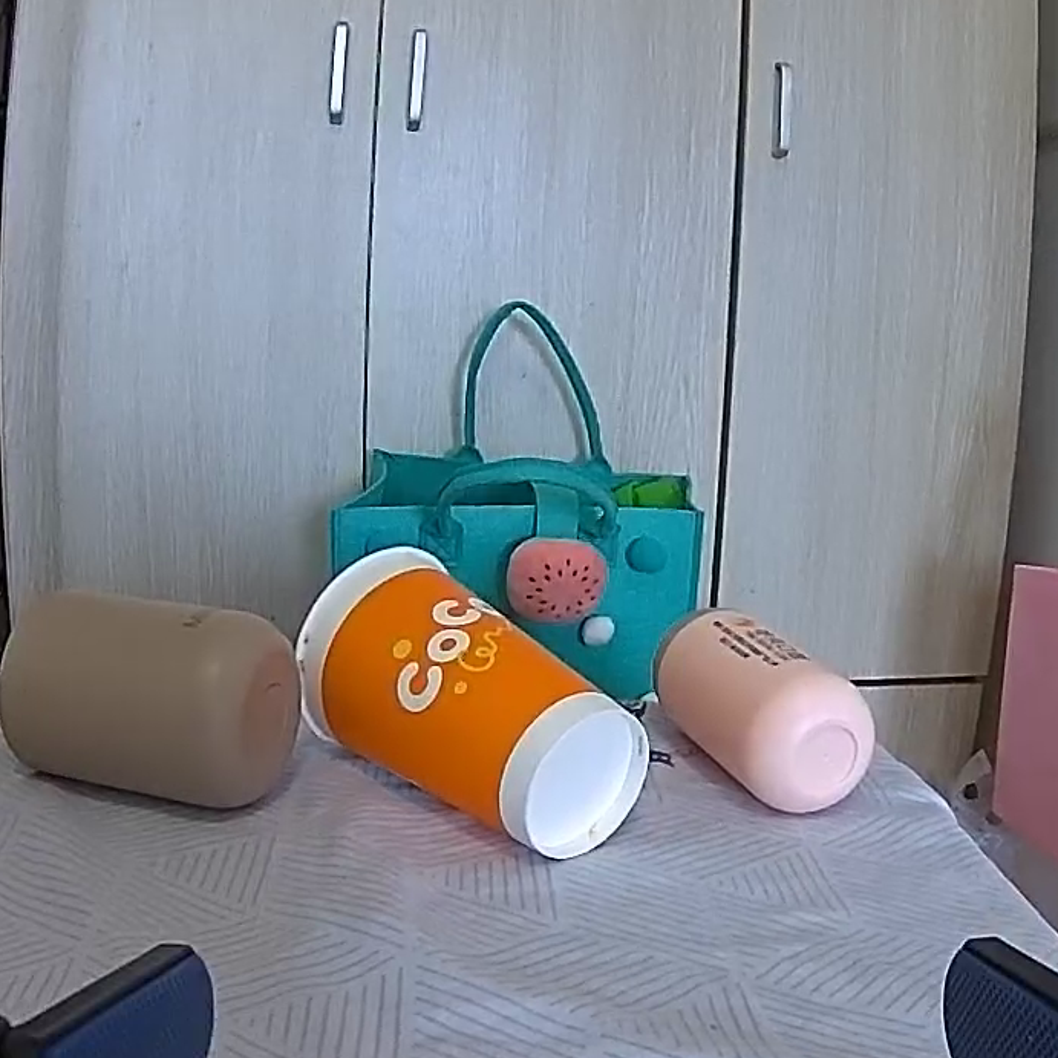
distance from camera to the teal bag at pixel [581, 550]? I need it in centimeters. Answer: About 85.3 centimeters
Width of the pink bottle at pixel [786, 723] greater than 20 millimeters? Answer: Yep
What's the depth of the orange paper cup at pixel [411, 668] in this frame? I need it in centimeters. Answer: About 41.1 centimeters
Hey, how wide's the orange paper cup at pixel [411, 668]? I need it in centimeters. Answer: About 6.7 centimeters
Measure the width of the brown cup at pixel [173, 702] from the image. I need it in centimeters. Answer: About 7.0 centimeters
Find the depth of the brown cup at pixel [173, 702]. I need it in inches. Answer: About 15.0 inches
